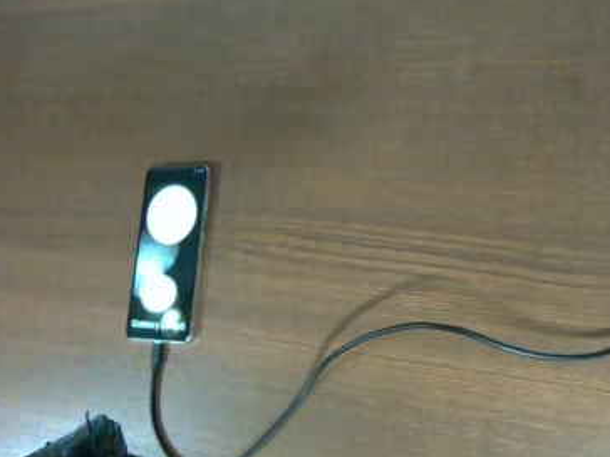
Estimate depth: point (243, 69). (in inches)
I'd estimate 21.7 in.
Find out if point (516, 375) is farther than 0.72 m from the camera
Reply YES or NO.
NO
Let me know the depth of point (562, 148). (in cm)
40.0 cm.
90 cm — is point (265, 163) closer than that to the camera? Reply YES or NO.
YES
